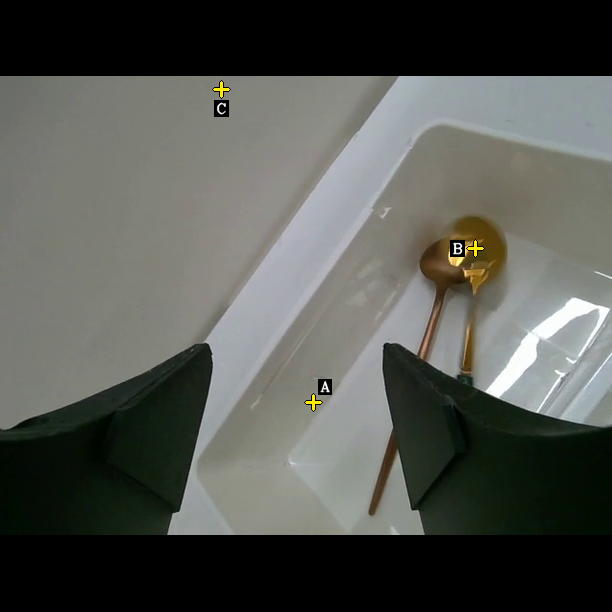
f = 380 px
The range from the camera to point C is 11.0 inches.
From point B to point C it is 8.7 inches.
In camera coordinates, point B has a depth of 10.0 inches.
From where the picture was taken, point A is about 11.2 inches away.
